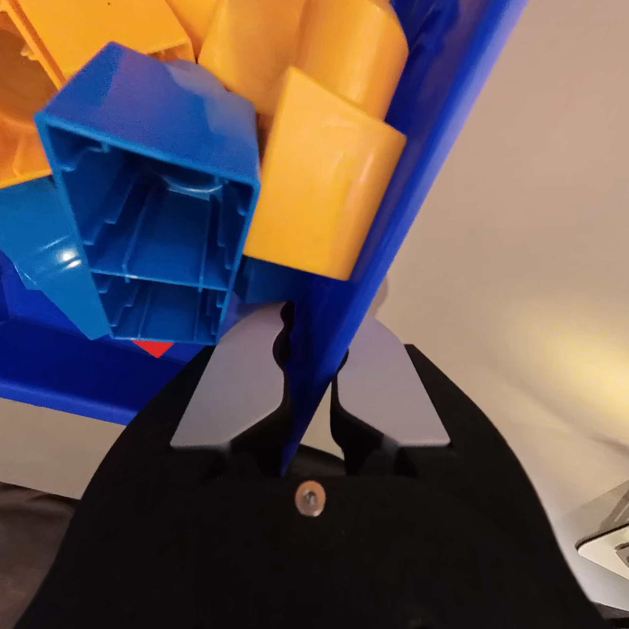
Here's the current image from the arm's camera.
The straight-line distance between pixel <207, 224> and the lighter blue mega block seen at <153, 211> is 1.7 centimetres.
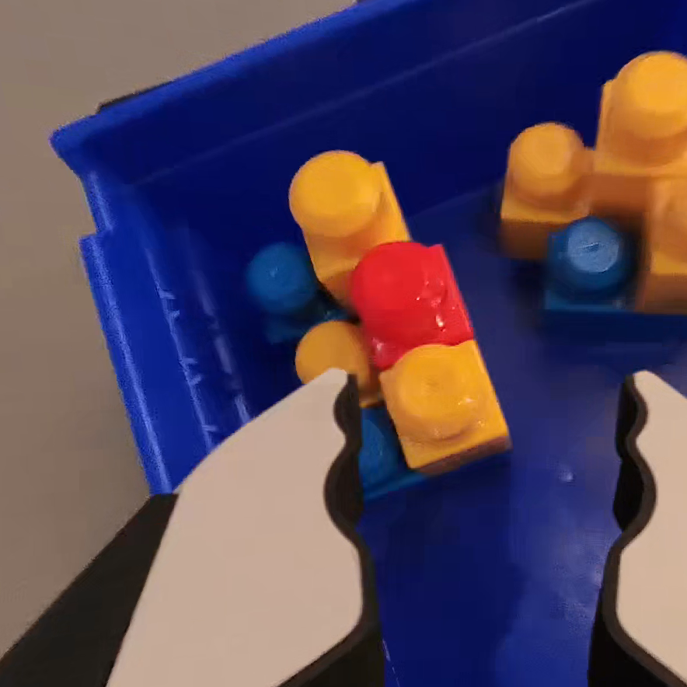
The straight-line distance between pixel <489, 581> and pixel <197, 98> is 19.5 centimetres.
